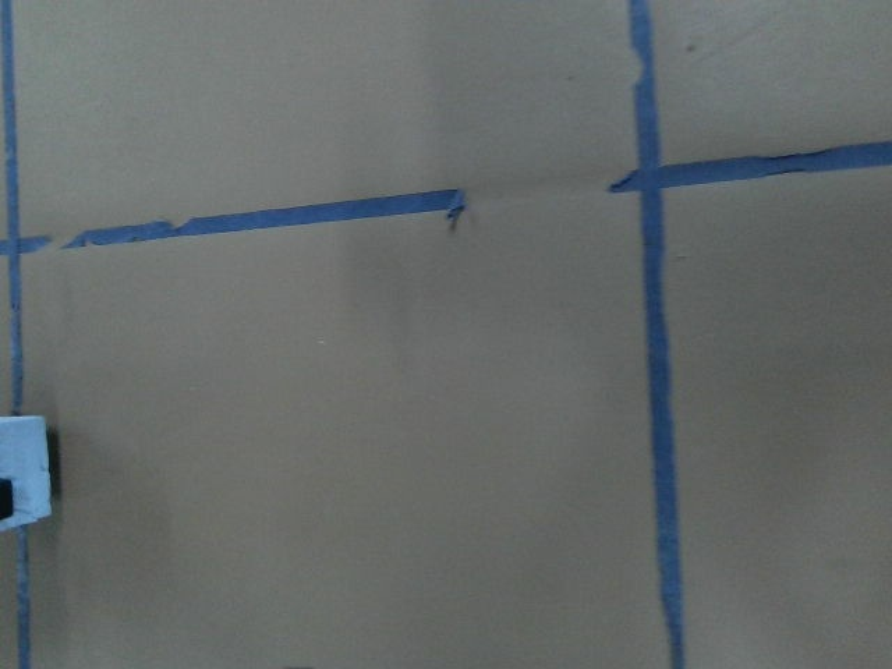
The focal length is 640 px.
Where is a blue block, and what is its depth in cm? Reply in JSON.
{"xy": [22, 432], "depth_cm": 37.7}
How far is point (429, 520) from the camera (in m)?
0.328
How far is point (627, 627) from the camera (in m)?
0.298
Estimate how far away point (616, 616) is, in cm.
30.0
